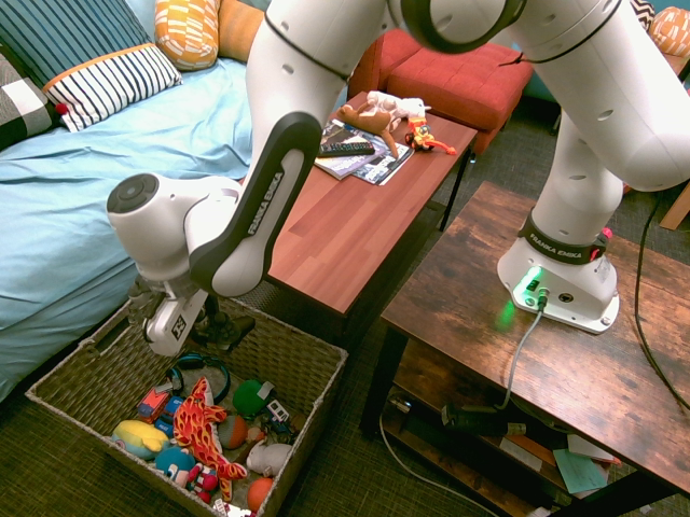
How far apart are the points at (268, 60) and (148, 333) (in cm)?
40.0
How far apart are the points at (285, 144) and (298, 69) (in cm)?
7.7
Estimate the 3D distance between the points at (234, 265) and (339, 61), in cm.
25.6
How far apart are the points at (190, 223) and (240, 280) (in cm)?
10.7
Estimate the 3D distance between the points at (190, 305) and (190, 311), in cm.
1.1
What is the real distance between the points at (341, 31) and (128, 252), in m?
0.381
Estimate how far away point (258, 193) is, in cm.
46.8
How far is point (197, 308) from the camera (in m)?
0.695
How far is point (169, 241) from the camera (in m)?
0.553
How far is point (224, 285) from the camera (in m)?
0.517
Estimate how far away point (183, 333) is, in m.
0.663
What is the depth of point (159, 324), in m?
0.607
